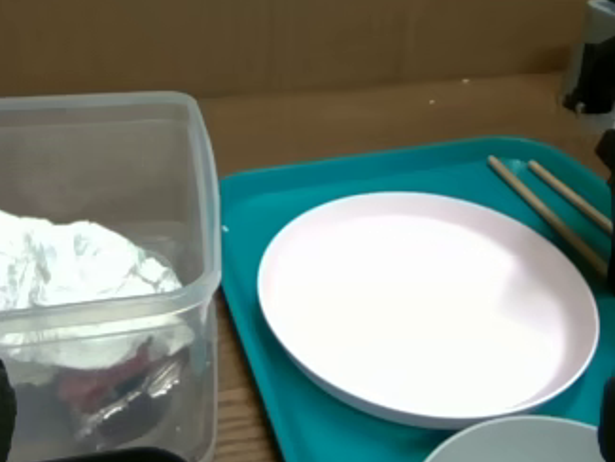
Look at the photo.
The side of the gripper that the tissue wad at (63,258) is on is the left.
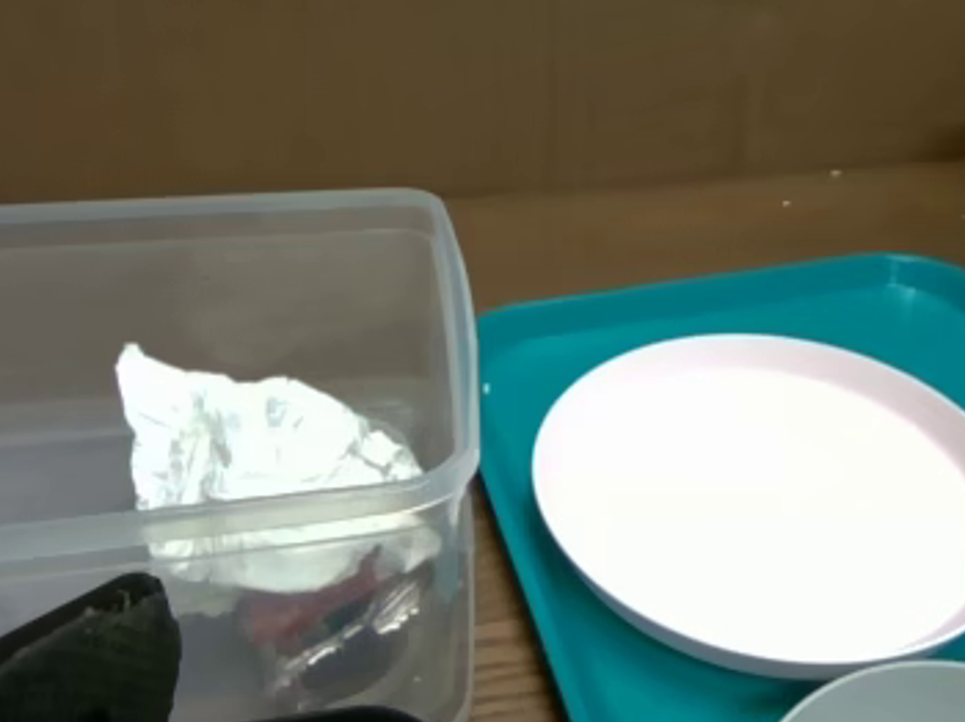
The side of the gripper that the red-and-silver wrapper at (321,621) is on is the left.
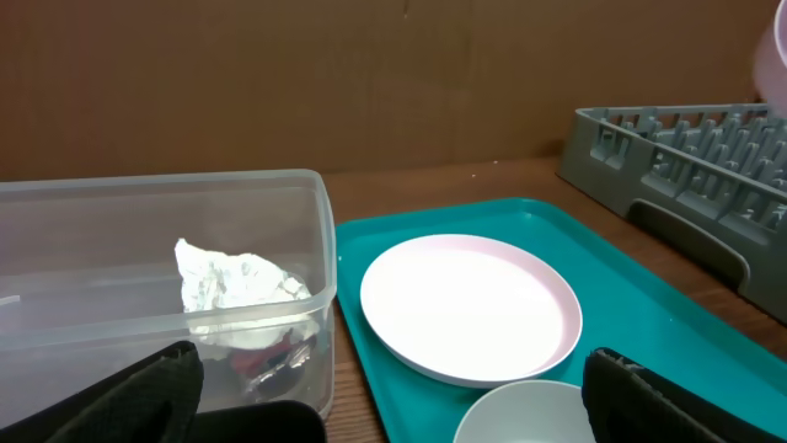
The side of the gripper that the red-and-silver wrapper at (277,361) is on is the left.
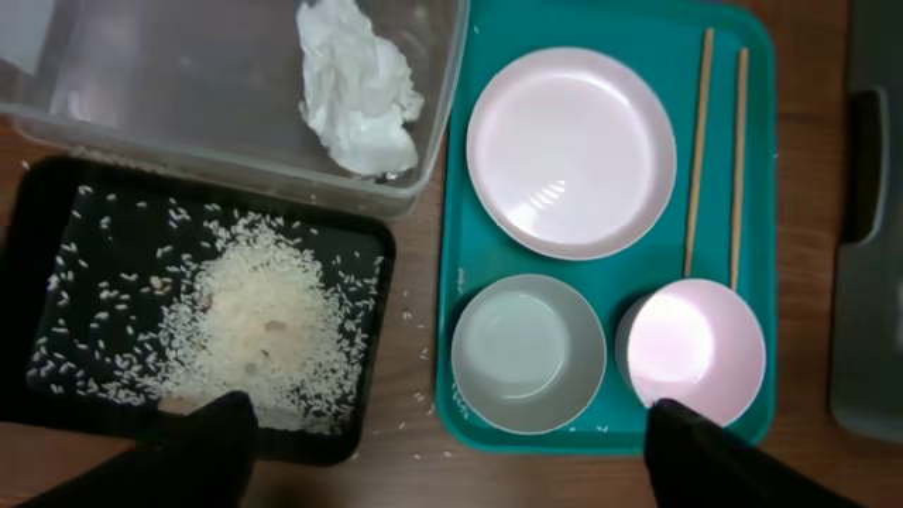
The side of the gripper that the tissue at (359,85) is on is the left.
